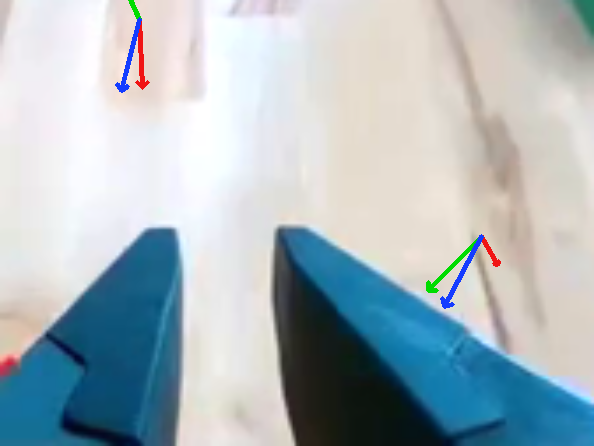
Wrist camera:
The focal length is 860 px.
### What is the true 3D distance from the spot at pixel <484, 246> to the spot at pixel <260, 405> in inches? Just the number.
3.6

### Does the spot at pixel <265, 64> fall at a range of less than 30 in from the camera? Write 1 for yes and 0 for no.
1

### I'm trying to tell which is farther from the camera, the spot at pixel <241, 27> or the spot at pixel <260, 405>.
spot at pixel <241, 27>

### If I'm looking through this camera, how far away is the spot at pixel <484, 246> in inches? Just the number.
11.6

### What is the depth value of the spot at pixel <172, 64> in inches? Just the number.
13.5

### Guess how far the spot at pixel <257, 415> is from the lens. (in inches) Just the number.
10.2

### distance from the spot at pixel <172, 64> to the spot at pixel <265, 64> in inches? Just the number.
1.5

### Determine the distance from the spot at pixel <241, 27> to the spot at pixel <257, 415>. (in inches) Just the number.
6.6

